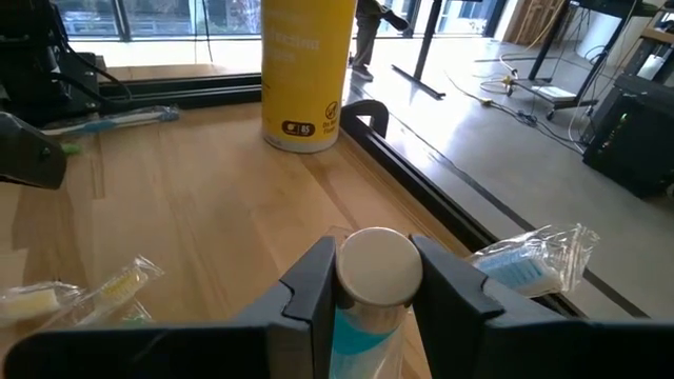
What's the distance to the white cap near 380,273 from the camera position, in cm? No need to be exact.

8cm

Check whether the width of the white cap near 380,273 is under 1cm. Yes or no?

no

